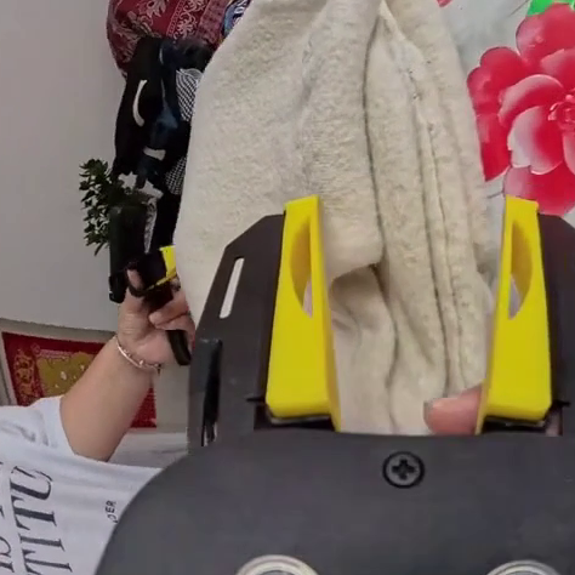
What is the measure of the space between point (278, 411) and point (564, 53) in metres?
0.237

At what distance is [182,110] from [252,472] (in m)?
1.033

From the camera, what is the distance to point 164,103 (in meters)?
0.854

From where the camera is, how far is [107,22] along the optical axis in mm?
1394

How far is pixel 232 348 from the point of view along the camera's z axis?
0.271 ft

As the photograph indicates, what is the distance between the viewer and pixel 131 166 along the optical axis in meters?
1.045

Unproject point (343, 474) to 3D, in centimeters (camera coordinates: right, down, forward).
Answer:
(0.7, 3.1, 5.2)

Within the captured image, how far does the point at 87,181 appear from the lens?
1561 millimetres

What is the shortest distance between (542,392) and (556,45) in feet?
0.710

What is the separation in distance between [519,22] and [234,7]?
29.40 inches

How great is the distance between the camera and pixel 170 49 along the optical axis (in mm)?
1007

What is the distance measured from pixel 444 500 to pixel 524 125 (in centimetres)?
21.1

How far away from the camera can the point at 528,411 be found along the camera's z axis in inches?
2.13

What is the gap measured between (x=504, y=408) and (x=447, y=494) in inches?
0.89

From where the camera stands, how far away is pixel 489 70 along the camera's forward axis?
17.6cm

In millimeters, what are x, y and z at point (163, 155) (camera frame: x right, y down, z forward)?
(-392, -368, 974)

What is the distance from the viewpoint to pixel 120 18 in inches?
48.92

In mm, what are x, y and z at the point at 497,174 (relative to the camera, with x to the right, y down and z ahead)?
(131, -68, 177)
